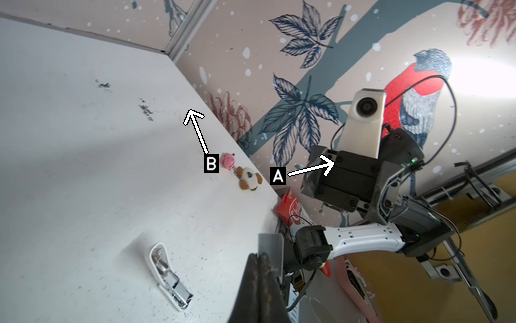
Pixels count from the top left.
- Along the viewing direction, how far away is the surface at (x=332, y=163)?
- It's about 0.25 m away.
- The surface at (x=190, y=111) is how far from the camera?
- Looks like 0.60 m.
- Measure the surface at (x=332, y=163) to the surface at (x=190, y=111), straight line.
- I get 0.51 m.
